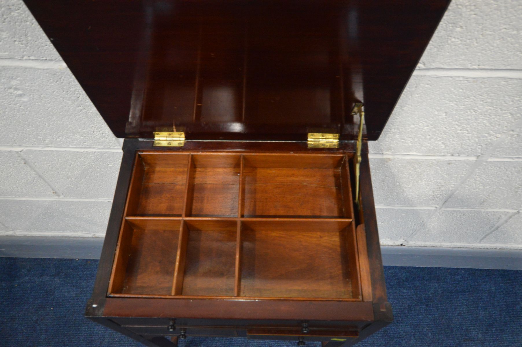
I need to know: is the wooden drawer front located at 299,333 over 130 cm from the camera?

No

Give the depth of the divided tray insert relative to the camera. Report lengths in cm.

The camera is 63 cm from the divided tray insert.

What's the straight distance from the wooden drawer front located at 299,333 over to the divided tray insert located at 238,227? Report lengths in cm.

The distance is about 20 cm.

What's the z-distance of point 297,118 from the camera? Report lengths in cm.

I'd estimate 64 cm.

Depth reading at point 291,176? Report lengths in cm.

Depth: 72 cm.

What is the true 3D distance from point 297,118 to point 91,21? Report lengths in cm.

I get 30 cm.

